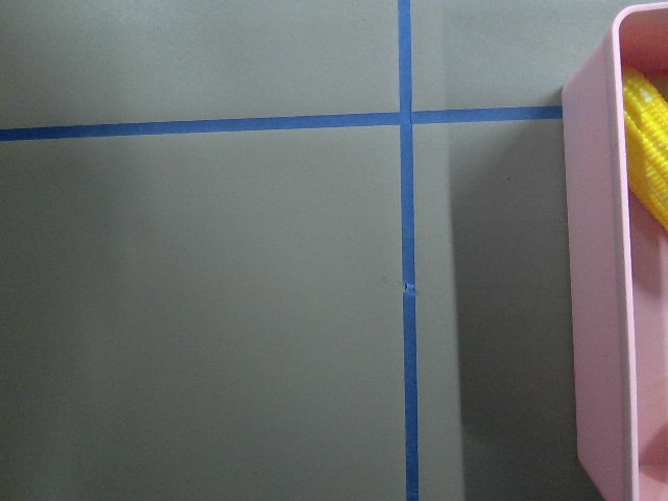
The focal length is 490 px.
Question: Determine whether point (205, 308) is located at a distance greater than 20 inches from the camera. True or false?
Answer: false

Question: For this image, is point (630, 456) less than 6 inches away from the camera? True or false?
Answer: false

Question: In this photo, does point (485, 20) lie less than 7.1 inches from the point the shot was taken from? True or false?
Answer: false

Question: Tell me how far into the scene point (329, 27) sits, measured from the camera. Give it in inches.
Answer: Roughly 15.2 inches from the viewpoint.

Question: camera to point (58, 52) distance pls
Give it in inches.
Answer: Maybe 15.9 inches.

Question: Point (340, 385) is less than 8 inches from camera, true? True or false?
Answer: false

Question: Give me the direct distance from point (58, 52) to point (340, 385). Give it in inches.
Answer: approx 14.3 inches

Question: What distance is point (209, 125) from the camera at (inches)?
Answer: Close to 15.6 inches.

